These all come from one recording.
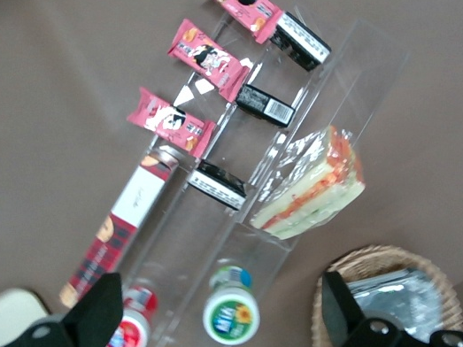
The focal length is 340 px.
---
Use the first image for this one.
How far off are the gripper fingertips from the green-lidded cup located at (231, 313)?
Estimated at 217 mm.
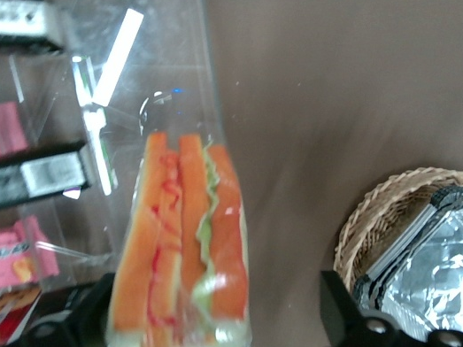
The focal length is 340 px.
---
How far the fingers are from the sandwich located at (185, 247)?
The fingertips are 31 mm from the sandwich located at (185, 247).
